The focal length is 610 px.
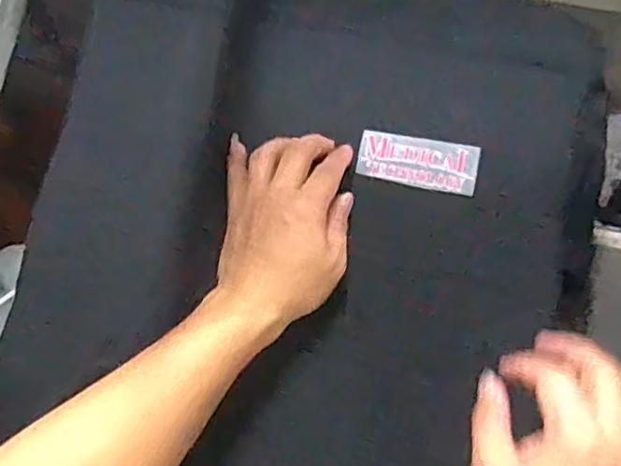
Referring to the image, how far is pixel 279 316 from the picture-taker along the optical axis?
16.23 inches

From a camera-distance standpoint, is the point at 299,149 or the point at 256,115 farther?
the point at 256,115

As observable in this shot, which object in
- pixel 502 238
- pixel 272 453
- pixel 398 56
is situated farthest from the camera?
pixel 398 56

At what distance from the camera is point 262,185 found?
456mm

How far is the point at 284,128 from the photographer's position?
0.522 m

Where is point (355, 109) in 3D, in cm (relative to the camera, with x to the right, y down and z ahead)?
(3.6, -9.7, 53.2)

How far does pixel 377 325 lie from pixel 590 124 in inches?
9.48

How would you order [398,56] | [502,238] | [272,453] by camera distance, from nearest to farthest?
1. [272,453]
2. [502,238]
3. [398,56]

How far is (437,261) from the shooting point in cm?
48.1

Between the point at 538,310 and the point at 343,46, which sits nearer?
the point at 538,310

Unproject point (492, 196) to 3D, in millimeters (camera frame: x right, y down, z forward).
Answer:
(142, -25, 506)

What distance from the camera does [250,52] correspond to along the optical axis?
21.50 inches

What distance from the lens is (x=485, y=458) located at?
33.9 centimetres

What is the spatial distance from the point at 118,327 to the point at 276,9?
30.2 centimetres

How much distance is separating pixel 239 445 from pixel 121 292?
157 mm

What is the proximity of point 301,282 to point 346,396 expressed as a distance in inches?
4.06

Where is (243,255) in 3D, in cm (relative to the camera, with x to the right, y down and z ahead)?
(-4.8, 1.8, 43.1)

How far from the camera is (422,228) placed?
0.490 meters

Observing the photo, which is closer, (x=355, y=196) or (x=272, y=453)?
(x=272, y=453)

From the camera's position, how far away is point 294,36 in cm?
55.6

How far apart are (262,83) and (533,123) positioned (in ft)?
0.731

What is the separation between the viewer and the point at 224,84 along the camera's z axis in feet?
1.748

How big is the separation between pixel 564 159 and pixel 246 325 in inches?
11.64
